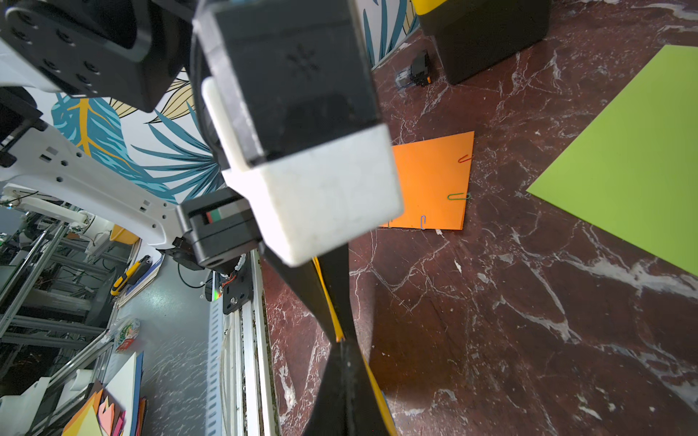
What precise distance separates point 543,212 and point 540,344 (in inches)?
5.07

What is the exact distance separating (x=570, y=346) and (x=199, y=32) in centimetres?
31.3

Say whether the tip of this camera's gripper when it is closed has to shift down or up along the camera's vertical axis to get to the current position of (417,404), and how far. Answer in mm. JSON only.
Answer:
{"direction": "down", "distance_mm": 132}

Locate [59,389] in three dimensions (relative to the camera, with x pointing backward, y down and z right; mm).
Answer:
(-692, 462, -801)

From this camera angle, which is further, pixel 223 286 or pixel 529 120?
pixel 223 286

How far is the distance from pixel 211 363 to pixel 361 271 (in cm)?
31.9

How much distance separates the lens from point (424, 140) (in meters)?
0.406

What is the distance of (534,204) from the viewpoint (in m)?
0.277

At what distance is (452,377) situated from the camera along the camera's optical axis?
247 millimetres

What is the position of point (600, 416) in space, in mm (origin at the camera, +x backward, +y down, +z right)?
(-188, 145, 198)

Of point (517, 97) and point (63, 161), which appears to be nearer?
point (63, 161)

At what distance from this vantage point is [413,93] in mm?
472

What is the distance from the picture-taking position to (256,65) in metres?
0.043

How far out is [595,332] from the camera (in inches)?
8.22

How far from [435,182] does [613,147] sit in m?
0.181

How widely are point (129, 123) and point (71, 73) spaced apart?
58.2cm

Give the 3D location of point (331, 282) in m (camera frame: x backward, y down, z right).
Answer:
(-0.122, 0.031, -0.006)

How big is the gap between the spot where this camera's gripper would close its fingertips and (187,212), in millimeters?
87

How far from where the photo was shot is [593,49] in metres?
0.318

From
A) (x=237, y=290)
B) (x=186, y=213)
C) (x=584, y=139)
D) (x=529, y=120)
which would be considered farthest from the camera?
(x=237, y=290)

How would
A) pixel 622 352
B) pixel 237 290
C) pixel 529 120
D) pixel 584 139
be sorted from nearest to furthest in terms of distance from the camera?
pixel 622 352 < pixel 584 139 < pixel 529 120 < pixel 237 290

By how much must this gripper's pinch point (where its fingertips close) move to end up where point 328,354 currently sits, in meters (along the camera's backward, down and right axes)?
(-0.235, 0.124, -0.020)

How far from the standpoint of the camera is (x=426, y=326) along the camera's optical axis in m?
0.281

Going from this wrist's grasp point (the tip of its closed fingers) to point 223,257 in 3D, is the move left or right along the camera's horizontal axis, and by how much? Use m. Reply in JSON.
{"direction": "left", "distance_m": 0.054}

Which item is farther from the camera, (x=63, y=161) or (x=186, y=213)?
(x=63, y=161)

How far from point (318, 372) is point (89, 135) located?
703 millimetres

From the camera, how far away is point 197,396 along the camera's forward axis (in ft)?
1.367
